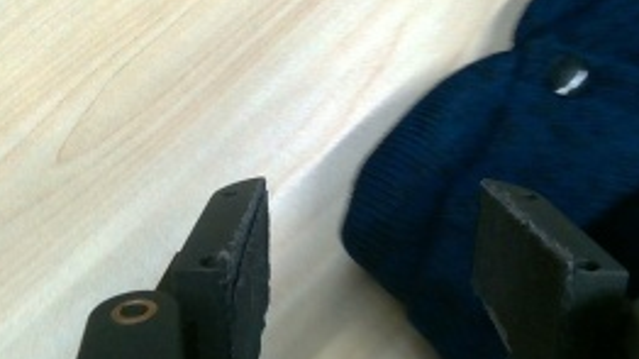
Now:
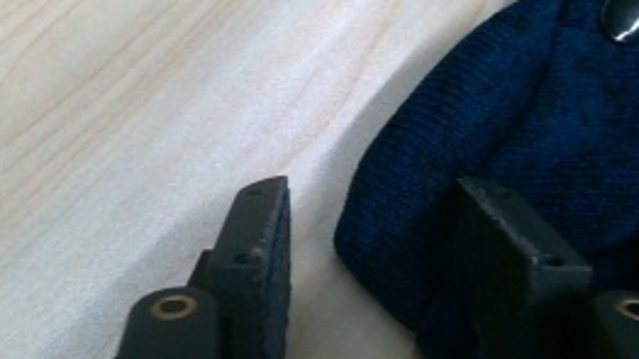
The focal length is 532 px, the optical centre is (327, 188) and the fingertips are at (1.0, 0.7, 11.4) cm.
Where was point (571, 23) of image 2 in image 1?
[524, 78]
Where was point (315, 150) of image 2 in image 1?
[315, 162]
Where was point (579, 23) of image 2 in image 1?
[530, 78]
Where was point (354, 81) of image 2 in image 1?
[350, 112]
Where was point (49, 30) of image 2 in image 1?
[129, 63]
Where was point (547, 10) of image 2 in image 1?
[506, 67]
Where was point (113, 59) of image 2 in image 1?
[173, 87]
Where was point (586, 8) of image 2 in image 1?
[536, 67]
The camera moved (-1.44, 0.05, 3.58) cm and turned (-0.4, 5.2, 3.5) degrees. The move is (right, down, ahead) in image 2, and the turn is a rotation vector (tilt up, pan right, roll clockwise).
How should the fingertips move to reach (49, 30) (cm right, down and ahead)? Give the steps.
Match in image 1: (129, 63)
Lens distortion: small
With the camera's turn undone = (129, 63) rotated by (0.4, -5.2, -3.5) degrees = (64, 68)
Shift in y = 68 - 30 = 38 px
Pixels from centre = 68 - 188 = -120 px
Depth = (focal length * move down - pixels from centre * move ahead) / shift = (532 * 0.05 - (-120) * 3.58) / 38 = (26.6 - (-429.6)) / 38 = 456.2 / 38 = 12.0 cm
Right of the camera = (x - centre x) * depth / focal length = (49 - 327) * 12.0 / 532 = -6.3 cm
Down from the camera = (y - centre y) * depth / focal length = (30 - 188) * 12.0 / 532 = -3.6 cm
From the fingertips = (right, down, depth) - fingertips = (-6.3, -3.6, 12.0) - (1.0, 0.7, 11.4) = (-7.3, -4.3, 0.6) cm
Between the fingers? no
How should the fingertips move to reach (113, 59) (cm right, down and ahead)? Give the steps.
Match in image 1: (173, 87)
Lens distortion: small
With the camera's turn undone = (173, 87) rotated by (0.4, -5.2, -3.5) degrees = (113, 91)
Shift in y = 91 - 59 = 32 px
Pixels from centre = 91 - 188 = -97 px
Depth = (focal length * move down - pixels from centre * move ahead) / shift = (532 * 0.05 - (-97) * 3.58) / 32 = (26.6 - (-347.26)) / 32 = 373.86 / 32 = 11.7 cm
Right of the camera = (x - centre x) * depth / focal length = (113 - 327) * 11.7 / 532 = -4.7 cm
Down from the camera = (y - centre y) * depth / focal length = (59 - 188) * 11.7 / 532 = -2.8 cm
From the fingertips = (right, down, depth) - fingertips = (-4.7, -2.8, 11.7) - (1.0, 0.7, 11.4) = (-5.7, -3.5, 0.3) cm
Between the fingers? no
